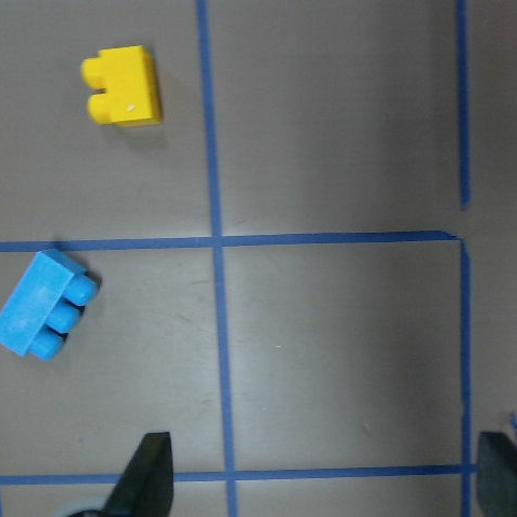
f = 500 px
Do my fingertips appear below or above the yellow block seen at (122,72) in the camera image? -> Below.
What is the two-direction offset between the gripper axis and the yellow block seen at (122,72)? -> Left: 6.3 in, up: 7.4 in.
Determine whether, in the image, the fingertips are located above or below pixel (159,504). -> Above.
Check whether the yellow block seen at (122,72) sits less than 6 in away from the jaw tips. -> No.
